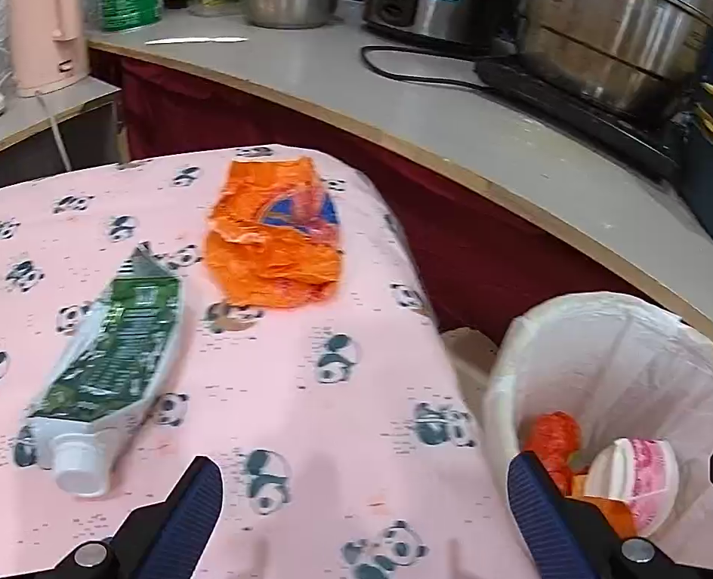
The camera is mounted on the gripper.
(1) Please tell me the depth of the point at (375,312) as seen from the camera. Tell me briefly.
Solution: Close to 28.1 cm.
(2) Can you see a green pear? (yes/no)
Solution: no
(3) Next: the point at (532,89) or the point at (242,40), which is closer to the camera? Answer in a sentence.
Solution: The point at (532,89) sits closer.
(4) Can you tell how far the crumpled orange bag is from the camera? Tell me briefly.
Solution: 29.1 cm from the camera.
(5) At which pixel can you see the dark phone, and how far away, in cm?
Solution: I can't find the dark phone in this picture.
